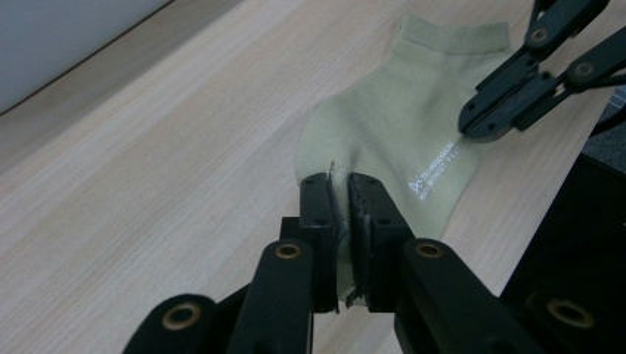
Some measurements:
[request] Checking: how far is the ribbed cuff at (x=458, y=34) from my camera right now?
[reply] Close to 0.200 meters.
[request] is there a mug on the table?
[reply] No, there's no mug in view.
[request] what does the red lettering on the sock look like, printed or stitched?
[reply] The lettering is white, not red; can't tell if it's printed or stitched.
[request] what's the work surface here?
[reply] It's a light wood-grain tabletop.
